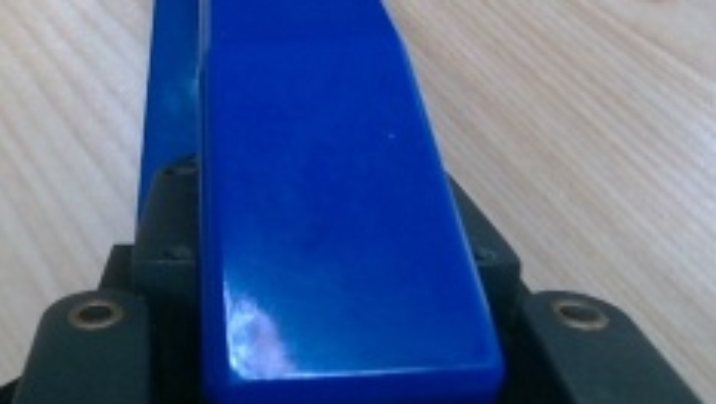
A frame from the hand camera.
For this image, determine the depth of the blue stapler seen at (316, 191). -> around 8.0 cm
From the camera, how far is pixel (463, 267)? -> around 7.6 cm
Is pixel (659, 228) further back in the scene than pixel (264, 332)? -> yes
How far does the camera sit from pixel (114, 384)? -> around 6.0 cm
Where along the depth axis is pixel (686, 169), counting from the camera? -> around 16.7 cm
